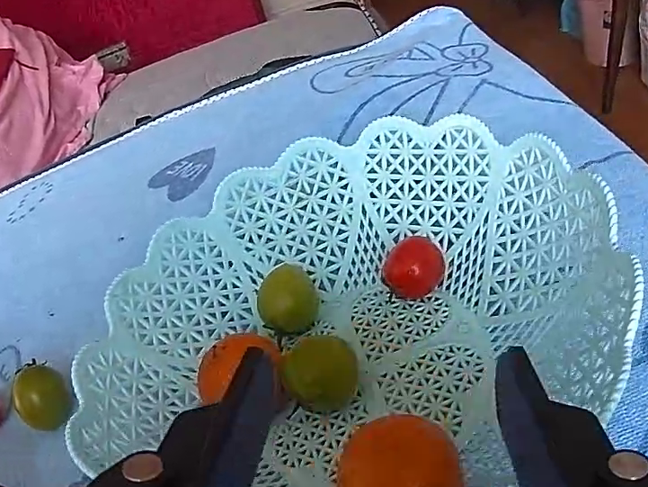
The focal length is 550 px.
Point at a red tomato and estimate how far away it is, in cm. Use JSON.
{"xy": [413, 268], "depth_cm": 23.8}
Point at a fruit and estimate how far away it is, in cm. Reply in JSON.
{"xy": [288, 301], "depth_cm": 24.3}
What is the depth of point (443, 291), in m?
0.246
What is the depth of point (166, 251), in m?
0.257
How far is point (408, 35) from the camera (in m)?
0.547
